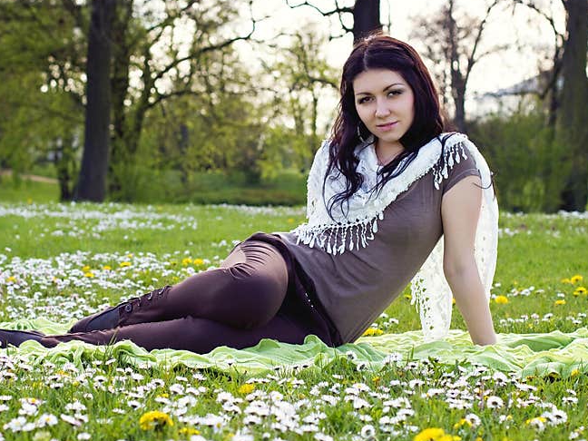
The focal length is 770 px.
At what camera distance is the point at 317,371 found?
354cm

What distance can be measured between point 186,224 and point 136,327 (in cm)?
835

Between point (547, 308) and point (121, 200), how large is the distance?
1948 centimetres

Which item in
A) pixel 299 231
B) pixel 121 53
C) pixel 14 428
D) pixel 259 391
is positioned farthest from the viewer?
pixel 121 53

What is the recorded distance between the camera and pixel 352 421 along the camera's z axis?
8.94ft

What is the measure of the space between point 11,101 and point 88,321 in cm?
2564

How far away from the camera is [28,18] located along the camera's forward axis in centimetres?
2560

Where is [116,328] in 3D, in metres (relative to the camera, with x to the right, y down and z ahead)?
(-0.95, 0.57, 4.11)

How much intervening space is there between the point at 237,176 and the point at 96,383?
3862 cm

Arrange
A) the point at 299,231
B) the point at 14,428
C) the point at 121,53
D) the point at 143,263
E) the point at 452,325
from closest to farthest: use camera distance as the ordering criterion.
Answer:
the point at 14,428, the point at 299,231, the point at 452,325, the point at 143,263, the point at 121,53

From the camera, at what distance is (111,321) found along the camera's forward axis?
4.20 meters

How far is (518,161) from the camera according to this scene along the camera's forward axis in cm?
1984

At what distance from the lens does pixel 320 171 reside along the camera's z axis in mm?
4776

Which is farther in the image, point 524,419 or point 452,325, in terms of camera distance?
point 452,325

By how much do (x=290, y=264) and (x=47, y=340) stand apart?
1353 millimetres

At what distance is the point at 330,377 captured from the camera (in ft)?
11.2

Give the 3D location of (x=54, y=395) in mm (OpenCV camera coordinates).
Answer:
(-909, 664, 2930)

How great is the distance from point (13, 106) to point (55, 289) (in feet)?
76.5

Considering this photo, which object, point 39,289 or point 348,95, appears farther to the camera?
point 39,289

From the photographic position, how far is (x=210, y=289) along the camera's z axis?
12.9 feet

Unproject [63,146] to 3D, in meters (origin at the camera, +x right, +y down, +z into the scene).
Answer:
(-9.30, -2.99, 31.04)

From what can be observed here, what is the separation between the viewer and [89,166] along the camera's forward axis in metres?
20.6

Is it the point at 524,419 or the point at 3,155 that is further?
the point at 3,155
